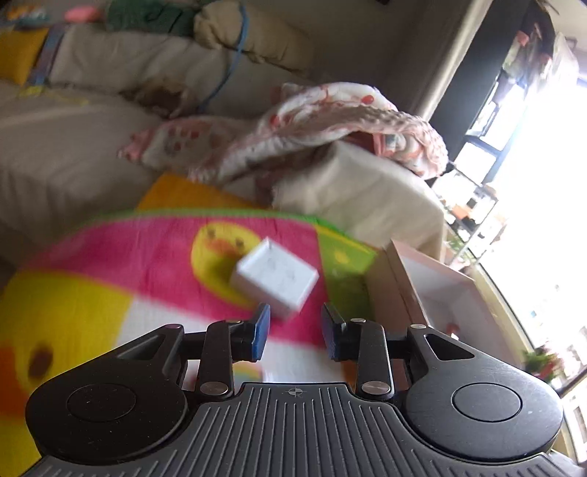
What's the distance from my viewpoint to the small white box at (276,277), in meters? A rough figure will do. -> I'd estimate 0.26 m.
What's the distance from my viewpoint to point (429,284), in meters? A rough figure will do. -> I'd estimate 0.38 m.
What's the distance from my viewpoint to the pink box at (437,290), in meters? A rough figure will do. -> I'd estimate 0.39 m.
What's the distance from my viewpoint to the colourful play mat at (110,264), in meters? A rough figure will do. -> I'd estimate 0.20 m.
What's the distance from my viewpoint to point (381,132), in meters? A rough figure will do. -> I'd estimate 0.40 m.
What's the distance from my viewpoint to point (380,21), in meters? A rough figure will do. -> I'd estimate 0.82 m.
